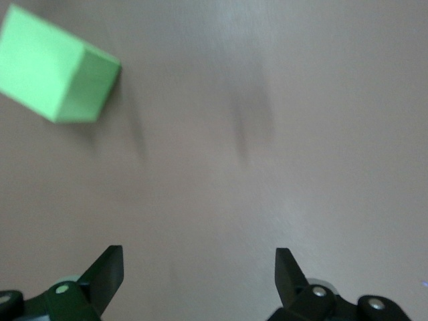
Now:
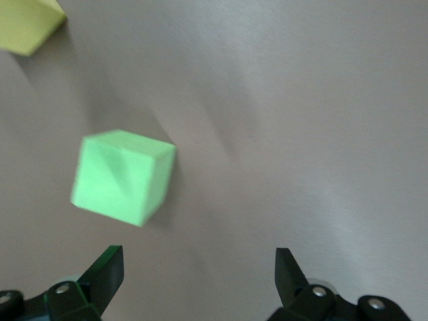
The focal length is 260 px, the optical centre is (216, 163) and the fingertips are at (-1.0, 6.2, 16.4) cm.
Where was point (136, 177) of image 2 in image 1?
[61, 64]
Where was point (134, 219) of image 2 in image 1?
[48, 111]
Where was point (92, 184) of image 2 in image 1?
[10, 60]
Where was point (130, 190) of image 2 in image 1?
[51, 78]
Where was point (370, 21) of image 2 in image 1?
out of view
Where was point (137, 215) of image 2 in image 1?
[53, 107]
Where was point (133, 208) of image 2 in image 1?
[51, 98]
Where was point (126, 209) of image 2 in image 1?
[43, 98]
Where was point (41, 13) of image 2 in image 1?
out of view
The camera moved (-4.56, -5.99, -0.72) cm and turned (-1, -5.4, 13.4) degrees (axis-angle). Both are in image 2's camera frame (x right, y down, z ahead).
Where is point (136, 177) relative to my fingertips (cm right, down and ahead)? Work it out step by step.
Same point in image 1: (61, 64)
Lens distortion: small
Without the rotation = (61, 64) rotated by (1, 5.4, -13.4) degrees = (74, 98)
Parallax in y = 98 - 177 = -79 px
Pixels from centre = 98 - 163 = -65 px
Depth = (focal length × move down - pixels from centre × move ahead) / parallax = (260 × (-5.99) - (-65) × (-0.72)) / (-79) = (-1557.4 - 46.8) / (-79) = -1604.2 / (-79) = 20.3 cm
Right of the camera = (x - centre x) × depth / focal length = (136 - 216) × 20.3 / 260 = -6.2 cm
Down from the camera = (y - centre y) × depth / focal length = (177 - 163) × 20.3 / 260 = 1.1 cm
Offset = (right, down, depth) - fingertips = (-6.2, 1.1, 20.3) - (-1.0, 6.2, 16.4) = (-5.2, -5.1, 3.9) cm
If I closed now, would that point be between the fingertips? no
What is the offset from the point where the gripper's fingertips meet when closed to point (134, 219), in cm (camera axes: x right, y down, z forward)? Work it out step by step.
Same point in image 1: (48, 111)
Lens distortion: small
Without the rotation = (48, 111) rotated by (1, 5.4, -13.4) degrees = (73, 145)
Parallax in y = 145 - 219 = -74 px
Pixels from centre = 145 - 163 = -18 px
Depth = (focal length × move down - pixels from centre × move ahead) / parallax = (260 × (-5.99) - (-18) × (-0.72)) / (-74) = (-1557.4 - 12.96) / (-74) = -1570.36 / (-74) = 21.2 cm
Right of the camera = (x - centre x) × depth / focal length = (134 - 216) × 21.2 / 260 = -6.7 cm
Down from the camera = (y - centre y) × depth / focal length = (219 - 163) × 21.2 / 260 = 4.6 cm
Offset = (right, down, depth) - fingertips = (-6.7, 4.6, 21.2) - (-1.0, 6.2, 16.4) = (-5.7, -1.6, 4.8) cm
If I closed now, would that point be between the fingertips? no
